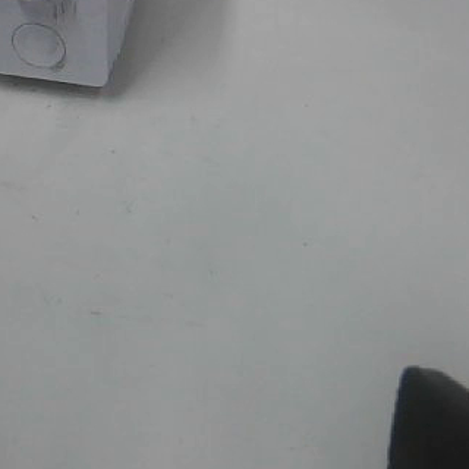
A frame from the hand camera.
(1) If a plan requires the round button @ (40, 46) to be left of the gripper in the camera view, is that requirement met?
Solution: Yes.
(2) Bucketing x into two bins where bin 0 is the left half, which does the round button @ (40, 46) fall in, column 1 or column 0?
Solution: Column 0.
